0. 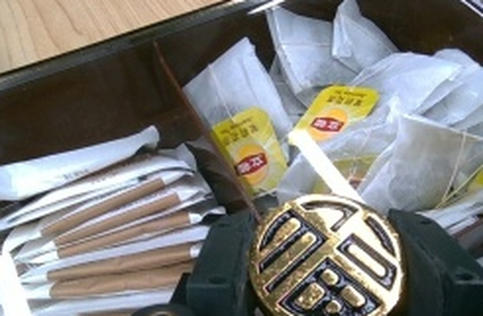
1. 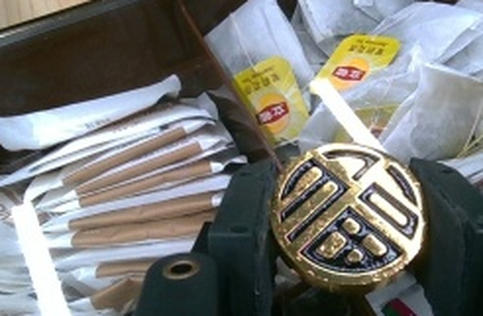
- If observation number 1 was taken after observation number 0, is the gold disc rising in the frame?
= yes
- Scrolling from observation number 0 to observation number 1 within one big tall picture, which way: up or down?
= down
